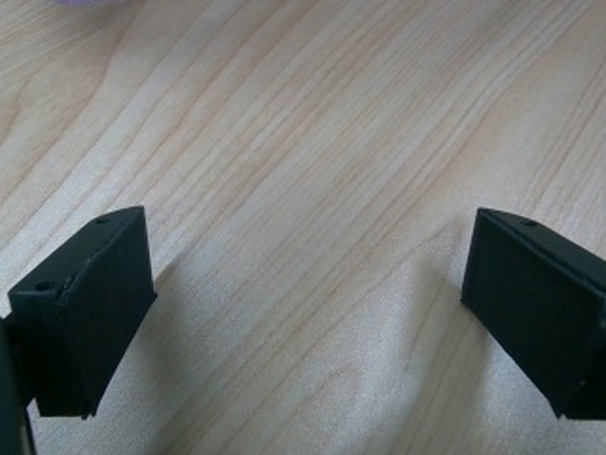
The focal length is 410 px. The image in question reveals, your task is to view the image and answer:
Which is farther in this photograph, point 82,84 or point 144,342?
point 82,84

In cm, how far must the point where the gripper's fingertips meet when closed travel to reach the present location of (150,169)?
5.2

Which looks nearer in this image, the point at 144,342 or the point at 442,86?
the point at 144,342

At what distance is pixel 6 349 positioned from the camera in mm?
48

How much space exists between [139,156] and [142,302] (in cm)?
5.3

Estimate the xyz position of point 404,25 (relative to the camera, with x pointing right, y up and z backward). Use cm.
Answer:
(3.6, 7.3, -15.0)

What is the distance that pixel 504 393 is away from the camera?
97 mm

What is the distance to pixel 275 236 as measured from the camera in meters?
0.110

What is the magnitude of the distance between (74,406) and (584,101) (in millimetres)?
163

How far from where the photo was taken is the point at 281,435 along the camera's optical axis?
0.090 metres

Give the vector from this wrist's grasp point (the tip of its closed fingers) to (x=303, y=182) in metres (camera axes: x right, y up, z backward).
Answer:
(-0.002, 0.020, -0.004)

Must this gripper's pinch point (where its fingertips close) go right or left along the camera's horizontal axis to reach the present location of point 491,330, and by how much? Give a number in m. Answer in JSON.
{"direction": "right", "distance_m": 0.036}

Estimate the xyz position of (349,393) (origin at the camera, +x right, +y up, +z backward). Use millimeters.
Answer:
(10, -38, -94)

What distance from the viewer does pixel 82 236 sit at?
2.82 inches

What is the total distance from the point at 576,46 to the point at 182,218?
0.148 metres

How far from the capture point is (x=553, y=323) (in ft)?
0.219

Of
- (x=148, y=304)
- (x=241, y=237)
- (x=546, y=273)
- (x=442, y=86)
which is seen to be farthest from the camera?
(x=442, y=86)

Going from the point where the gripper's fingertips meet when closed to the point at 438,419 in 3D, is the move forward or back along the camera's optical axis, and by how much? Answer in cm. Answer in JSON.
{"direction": "back", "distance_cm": 2.1}

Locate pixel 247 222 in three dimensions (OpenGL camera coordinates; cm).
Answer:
(-1.5, 0.1, -11.1)

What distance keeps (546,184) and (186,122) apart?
10.8cm

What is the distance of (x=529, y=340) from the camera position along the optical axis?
0.238 feet

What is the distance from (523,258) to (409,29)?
108 millimetres

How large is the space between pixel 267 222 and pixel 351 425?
0.053 metres

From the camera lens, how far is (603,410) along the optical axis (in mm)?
64

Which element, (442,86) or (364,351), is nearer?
(364,351)

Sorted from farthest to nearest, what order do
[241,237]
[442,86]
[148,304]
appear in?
[442,86] > [241,237] > [148,304]

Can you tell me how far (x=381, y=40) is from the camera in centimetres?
14.6
